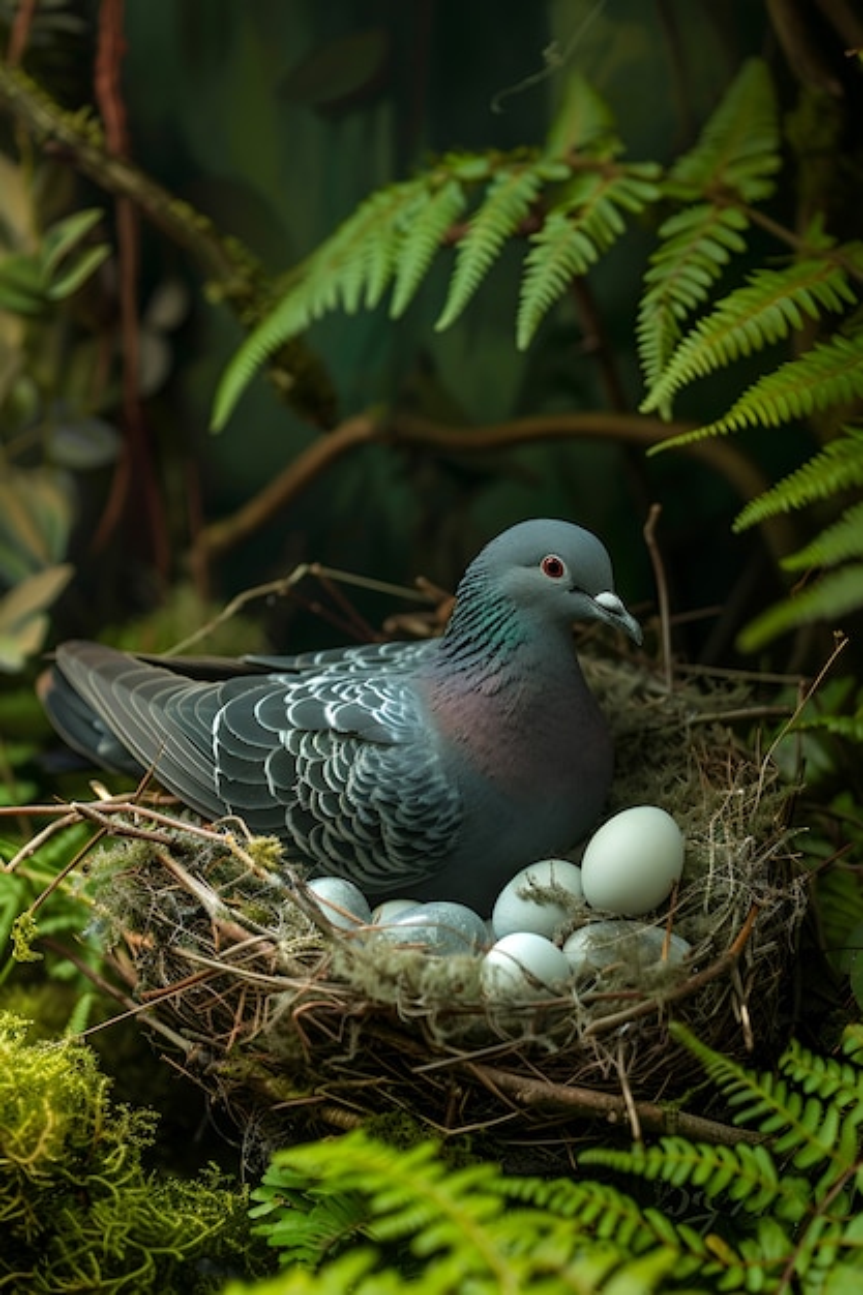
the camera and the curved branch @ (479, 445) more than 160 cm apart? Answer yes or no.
No.

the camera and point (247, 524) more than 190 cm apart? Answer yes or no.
No.

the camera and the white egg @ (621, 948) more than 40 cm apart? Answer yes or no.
Yes.

